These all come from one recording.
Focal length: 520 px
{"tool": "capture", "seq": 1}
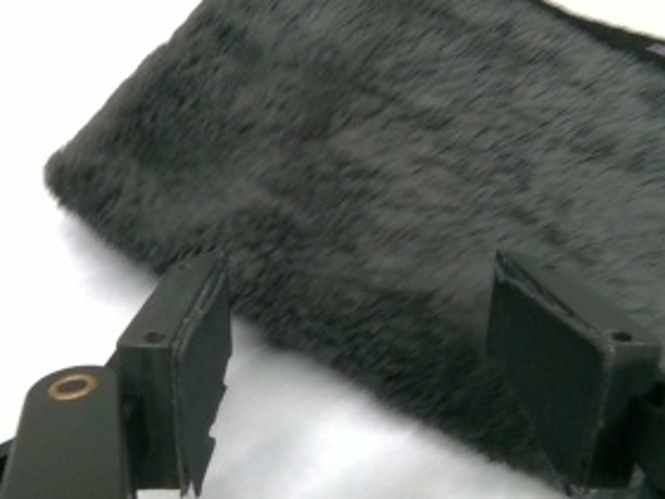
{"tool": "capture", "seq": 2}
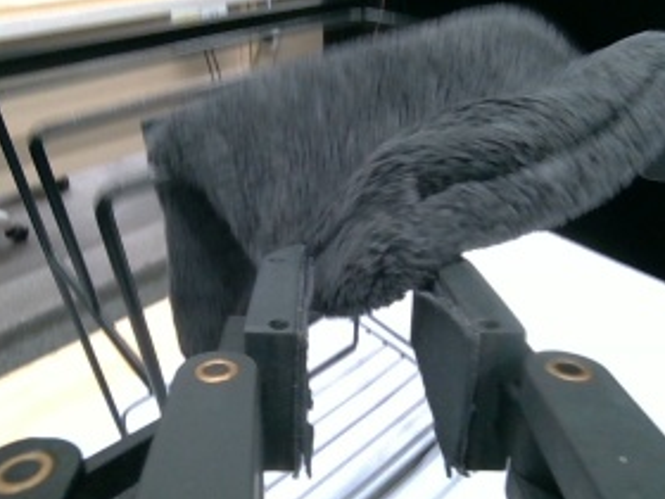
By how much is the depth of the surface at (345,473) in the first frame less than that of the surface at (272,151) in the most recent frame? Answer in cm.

2

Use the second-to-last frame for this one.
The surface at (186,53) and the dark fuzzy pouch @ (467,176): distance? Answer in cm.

8

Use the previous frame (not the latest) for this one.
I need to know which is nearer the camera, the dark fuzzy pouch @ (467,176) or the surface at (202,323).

surface at (202,323)

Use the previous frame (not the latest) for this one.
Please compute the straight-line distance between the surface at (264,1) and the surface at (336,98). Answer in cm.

4

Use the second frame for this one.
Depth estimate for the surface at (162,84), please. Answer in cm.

141

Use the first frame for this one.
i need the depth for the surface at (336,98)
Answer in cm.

13

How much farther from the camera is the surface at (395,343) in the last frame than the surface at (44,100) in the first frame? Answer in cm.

30

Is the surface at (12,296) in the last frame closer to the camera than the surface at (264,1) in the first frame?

no

